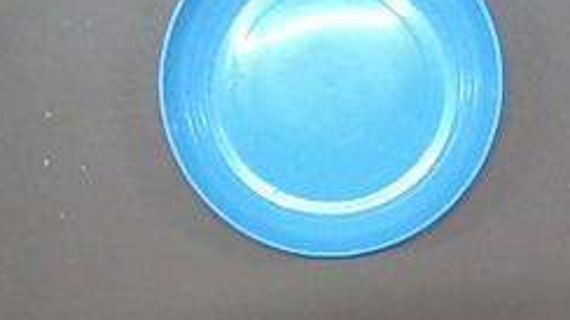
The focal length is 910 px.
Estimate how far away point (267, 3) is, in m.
0.533
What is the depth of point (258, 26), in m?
0.536
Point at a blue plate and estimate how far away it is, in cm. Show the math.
Pixel: (328, 59)
Edges: (160, 82), (501, 82)
Span in pixels = 501 - 160 = 341 px
Real span ≈ 19.9 cm
Depth = focal length · real span / span in pixels = 910 · 19.9 / 341 = 53.1 cm
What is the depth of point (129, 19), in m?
0.546
